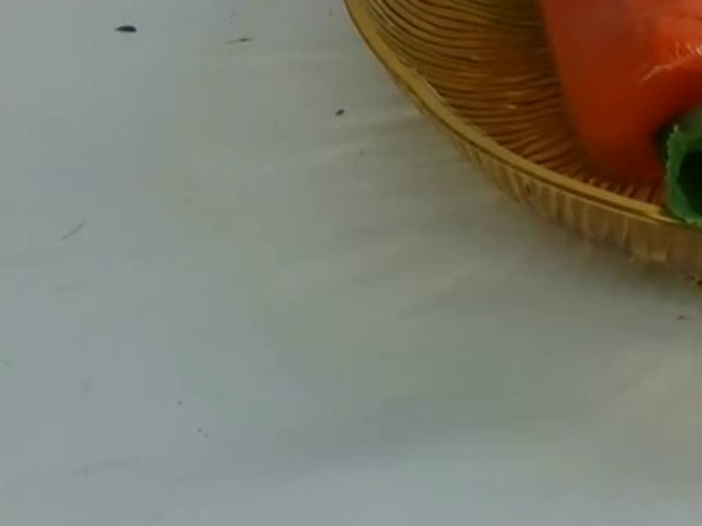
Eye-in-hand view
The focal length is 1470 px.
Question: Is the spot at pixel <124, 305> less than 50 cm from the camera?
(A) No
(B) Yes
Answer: B

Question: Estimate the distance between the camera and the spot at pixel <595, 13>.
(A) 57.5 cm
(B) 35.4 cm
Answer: B

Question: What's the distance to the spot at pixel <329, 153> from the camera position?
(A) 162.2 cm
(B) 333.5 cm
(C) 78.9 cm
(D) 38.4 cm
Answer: D

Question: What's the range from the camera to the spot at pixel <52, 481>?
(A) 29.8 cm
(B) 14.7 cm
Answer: A

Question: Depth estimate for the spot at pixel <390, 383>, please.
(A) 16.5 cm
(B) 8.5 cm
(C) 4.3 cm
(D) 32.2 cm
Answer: D

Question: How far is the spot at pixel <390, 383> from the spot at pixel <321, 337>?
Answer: 2.0 cm.

